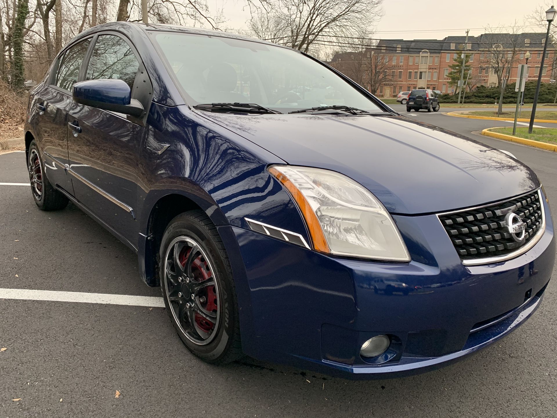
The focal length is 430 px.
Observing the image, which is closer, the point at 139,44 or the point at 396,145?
the point at 396,145

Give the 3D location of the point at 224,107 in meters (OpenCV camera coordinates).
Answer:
(-0.29, -0.54, 2.27)

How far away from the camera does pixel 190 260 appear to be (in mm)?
2049

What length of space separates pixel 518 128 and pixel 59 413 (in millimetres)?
18151

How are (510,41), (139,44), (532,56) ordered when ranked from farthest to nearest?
(532,56) > (510,41) > (139,44)

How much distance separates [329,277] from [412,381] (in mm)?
893

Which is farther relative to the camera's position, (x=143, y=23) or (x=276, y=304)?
(x=143, y=23)

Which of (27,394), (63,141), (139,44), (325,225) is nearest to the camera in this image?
(325,225)

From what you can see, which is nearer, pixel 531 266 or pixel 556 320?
pixel 531 266

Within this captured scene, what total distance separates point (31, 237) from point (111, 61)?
182cm

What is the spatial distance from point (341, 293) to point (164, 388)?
38.8 inches

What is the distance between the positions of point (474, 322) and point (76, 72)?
3413 mm

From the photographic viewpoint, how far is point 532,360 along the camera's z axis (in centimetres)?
216

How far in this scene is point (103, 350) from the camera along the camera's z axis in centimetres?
216

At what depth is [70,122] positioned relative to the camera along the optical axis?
3.18m

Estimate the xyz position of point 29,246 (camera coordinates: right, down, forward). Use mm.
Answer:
(-2063, 311, 3521)

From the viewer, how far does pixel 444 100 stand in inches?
1988

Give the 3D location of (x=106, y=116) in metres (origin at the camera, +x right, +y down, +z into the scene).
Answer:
(-1.08, -0.58, 2.67)

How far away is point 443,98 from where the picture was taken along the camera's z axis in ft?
167

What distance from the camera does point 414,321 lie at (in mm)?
1489

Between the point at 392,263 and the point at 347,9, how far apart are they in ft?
124

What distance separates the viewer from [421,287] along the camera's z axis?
1466 millimetres

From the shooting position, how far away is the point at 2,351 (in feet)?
6.92
